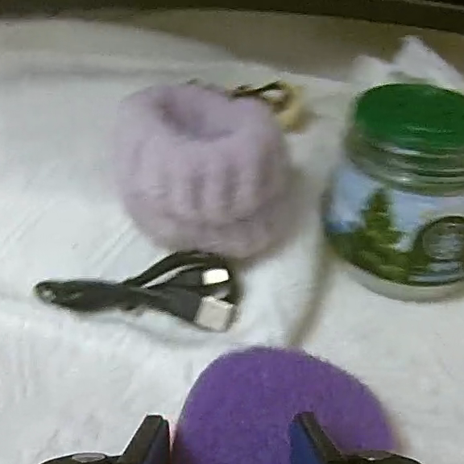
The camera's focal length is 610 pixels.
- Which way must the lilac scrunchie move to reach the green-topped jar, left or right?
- right
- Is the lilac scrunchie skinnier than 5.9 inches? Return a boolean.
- true
